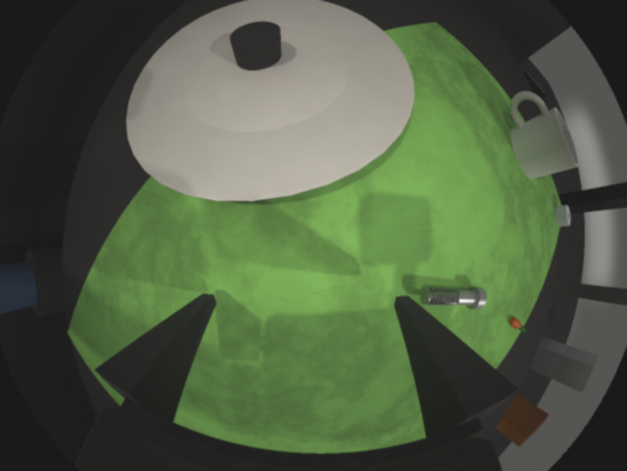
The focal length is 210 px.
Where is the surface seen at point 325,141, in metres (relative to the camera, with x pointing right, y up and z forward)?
(0.007, 0.056, 0.115)

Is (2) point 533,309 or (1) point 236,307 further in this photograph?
(2) point 533,309

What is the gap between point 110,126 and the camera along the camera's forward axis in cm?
11.0

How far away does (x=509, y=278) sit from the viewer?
142 millimetres

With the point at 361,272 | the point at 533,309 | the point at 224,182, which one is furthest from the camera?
the point at 533,309

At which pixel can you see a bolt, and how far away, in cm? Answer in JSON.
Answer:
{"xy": [455, 297], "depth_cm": 11.8}

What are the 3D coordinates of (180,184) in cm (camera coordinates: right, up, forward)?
(-7.6, 2.9, 10.0)

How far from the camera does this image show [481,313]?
5.38 inches

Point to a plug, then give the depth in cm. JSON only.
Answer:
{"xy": [516, 324], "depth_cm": 13.2}

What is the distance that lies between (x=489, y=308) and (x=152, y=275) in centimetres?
28.6

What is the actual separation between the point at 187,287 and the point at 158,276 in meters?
0.026

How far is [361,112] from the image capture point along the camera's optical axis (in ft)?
0.389

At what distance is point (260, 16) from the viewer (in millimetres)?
116

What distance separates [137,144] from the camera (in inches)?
3.81

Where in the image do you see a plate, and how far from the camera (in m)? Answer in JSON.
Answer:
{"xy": [271, 110], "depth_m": 0.120}

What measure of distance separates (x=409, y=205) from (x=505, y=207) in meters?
0.126

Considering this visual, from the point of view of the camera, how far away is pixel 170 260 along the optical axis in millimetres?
115

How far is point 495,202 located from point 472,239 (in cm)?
5.3

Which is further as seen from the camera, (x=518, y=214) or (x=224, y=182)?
(x=518, y=214)

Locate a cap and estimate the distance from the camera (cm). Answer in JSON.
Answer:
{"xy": [257, 45], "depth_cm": 9.4}

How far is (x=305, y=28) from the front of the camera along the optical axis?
0.410 feet
